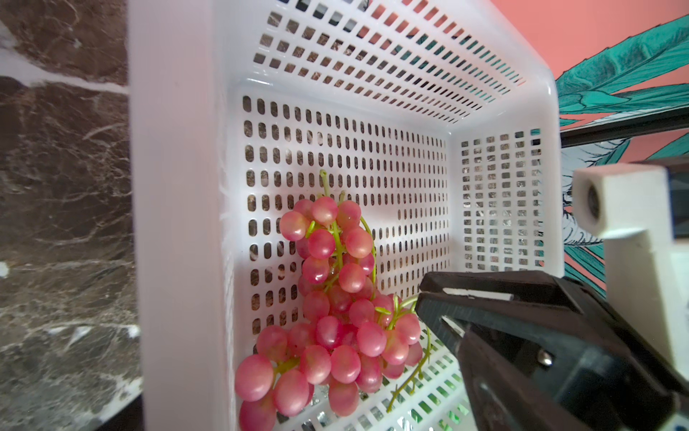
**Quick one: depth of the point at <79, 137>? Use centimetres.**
Its depth is about 12.3 centimetres.

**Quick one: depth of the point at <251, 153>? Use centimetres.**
Its depth is about 17.1 centimetres.

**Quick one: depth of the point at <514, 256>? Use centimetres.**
Its depth is about 28.1 centimetres.

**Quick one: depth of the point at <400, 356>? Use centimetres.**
Its depth is about 14.8 centimetres.

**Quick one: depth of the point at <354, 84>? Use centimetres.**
Its depth is about 19.7 centimetres.

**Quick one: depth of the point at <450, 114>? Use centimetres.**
Its depth is about 27.7 centimetres.

